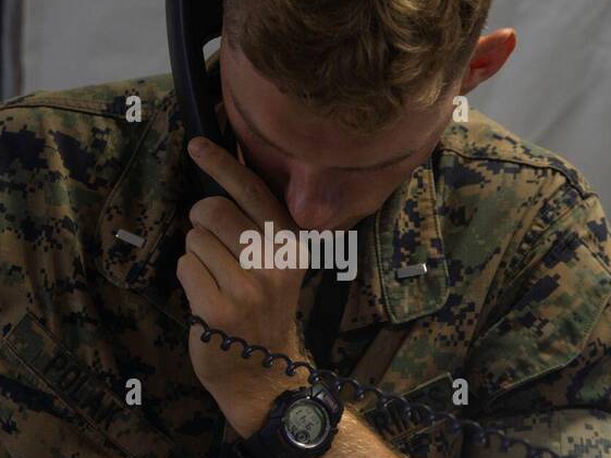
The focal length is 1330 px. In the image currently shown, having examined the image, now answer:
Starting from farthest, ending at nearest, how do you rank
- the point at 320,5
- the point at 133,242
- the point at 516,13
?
the point at 516,13, the point at 133,242, the point at 320,5

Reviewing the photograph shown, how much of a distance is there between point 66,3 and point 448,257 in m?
1.05

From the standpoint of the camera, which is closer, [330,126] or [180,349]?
[330,126]

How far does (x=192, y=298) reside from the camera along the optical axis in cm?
122

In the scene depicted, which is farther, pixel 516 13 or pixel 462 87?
pixel 516 13

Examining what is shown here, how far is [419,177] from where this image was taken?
148 centimetres

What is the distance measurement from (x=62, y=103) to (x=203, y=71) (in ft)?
0.64

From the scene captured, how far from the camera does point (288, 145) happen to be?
3.89 feet

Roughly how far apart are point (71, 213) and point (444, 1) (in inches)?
18.9

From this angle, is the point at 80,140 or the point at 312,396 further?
the point at 80,140

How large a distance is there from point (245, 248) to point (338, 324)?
0.79ft

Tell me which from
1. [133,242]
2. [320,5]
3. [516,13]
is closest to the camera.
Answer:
[320,5]

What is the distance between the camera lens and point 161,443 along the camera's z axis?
1391mm

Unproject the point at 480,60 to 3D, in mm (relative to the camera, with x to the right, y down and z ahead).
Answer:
(170, -163, 1296)

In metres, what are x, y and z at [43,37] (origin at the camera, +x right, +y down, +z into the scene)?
(-0.45, -0.32, 2.27)

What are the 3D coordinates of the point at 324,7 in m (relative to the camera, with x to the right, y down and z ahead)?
(0.02, -0.19, 1.12)

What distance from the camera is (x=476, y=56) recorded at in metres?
1.28

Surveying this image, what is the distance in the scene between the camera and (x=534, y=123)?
2.29m

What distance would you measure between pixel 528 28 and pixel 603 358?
1.00 m

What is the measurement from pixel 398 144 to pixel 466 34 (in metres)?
0.12

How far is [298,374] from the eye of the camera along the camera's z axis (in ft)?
3.99

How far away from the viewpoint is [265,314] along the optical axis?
3.98 ft

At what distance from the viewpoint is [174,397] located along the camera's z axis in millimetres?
1407
